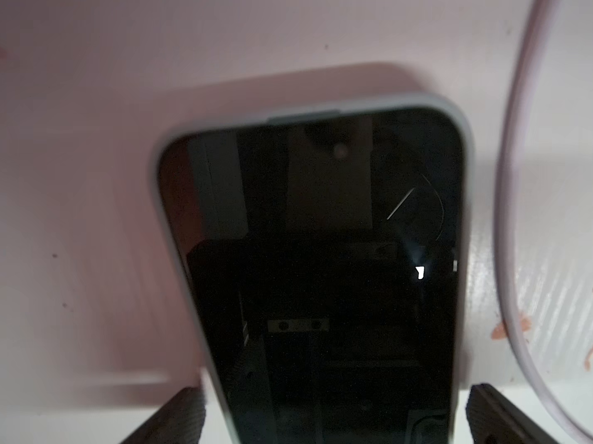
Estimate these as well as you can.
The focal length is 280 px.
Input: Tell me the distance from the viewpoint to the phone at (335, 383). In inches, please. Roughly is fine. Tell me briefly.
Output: The phone lies at roughly 3 in from the camera.
